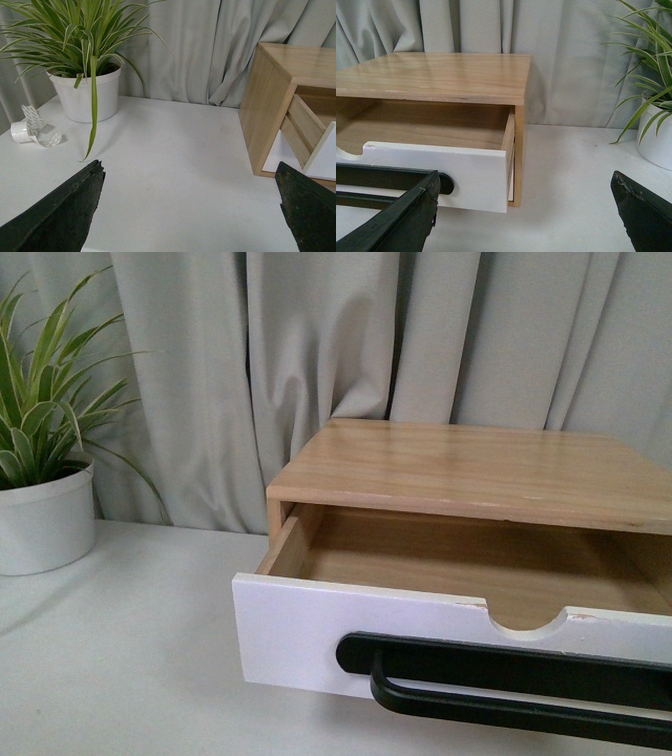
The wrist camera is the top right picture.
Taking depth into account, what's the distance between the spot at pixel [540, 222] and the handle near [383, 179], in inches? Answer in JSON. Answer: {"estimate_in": 9.8}
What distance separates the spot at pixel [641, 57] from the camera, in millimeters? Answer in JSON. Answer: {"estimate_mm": 448}
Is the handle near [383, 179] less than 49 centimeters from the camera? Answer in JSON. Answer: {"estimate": true}
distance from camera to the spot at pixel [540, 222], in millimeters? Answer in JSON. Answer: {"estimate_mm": 340}
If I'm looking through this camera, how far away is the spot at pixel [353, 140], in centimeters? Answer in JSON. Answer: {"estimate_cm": 33.6}
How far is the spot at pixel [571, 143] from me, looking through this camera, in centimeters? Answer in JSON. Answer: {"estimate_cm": 53.8}
